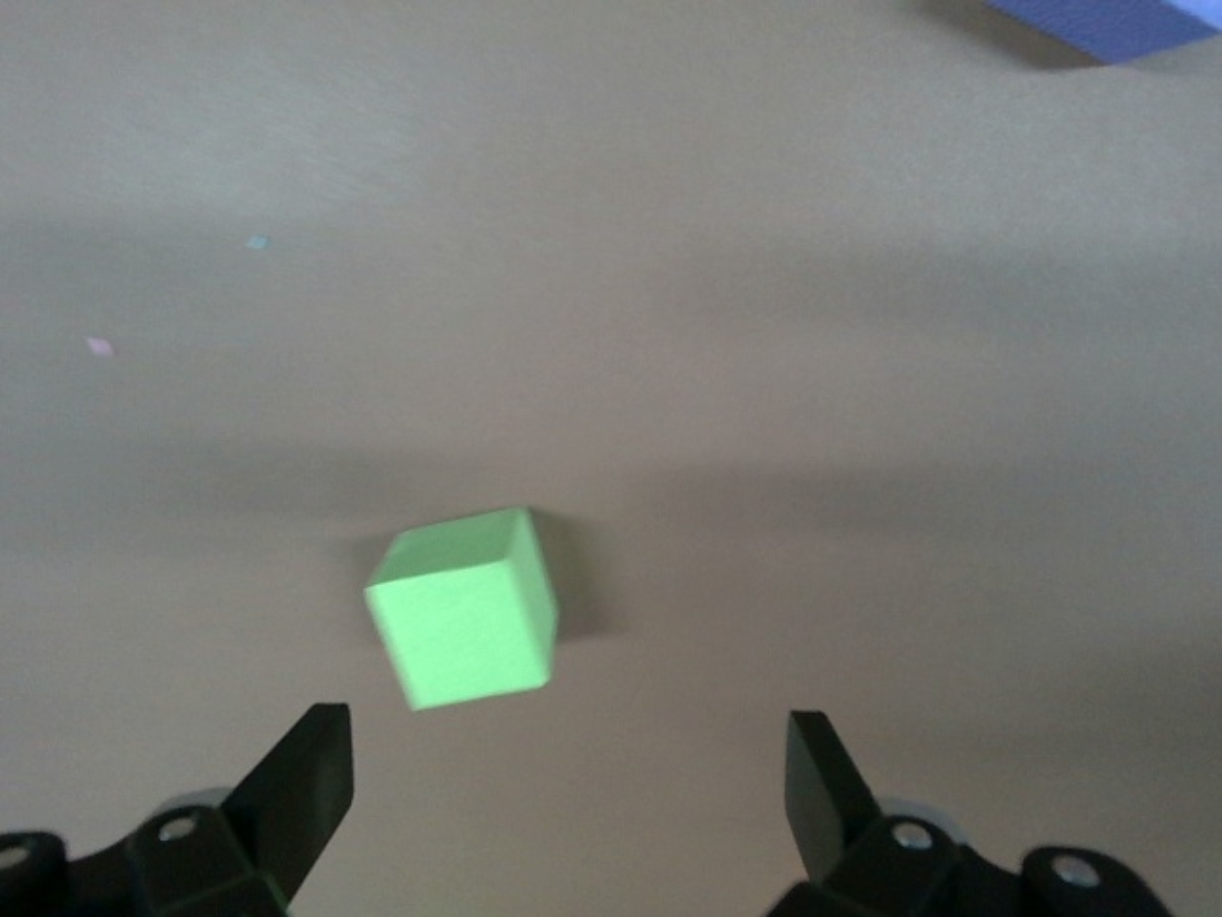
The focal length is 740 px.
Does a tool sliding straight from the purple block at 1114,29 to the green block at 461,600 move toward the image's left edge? yes
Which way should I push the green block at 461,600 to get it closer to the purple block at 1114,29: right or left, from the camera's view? right
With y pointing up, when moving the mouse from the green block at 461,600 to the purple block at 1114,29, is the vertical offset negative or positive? positive
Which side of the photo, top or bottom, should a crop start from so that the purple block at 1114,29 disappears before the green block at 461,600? top
